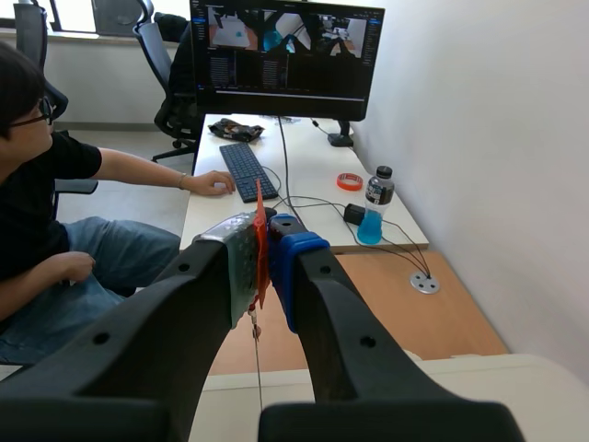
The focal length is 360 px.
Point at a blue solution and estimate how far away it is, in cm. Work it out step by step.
Location: (371, 226)
Endpoints: (369, 210), (369, 243)
Size in pixels = 243 - 210 = 33 px
Physical size ≈ 9.5 cm
Depth = focal length · physical size / size in pixels = 360 · 9.5 / 33 = 103.6 cm
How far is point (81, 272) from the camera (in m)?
0.936
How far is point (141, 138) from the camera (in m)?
3.105
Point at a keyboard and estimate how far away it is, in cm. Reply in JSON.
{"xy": [242, 163], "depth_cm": 131.5}
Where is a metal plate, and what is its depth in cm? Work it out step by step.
Location: (424, 284)
Endpoints: (411, 278), (439, 288)
Size in pixels = √((439 - 411)² + (288 - 278)²) = 30 px
Physical size ≈ 7.3 cm
Depth = focal length · physical size / size in pixels = 360 · 7.3 / 30 = 87.6 cm
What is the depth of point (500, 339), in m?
0.795
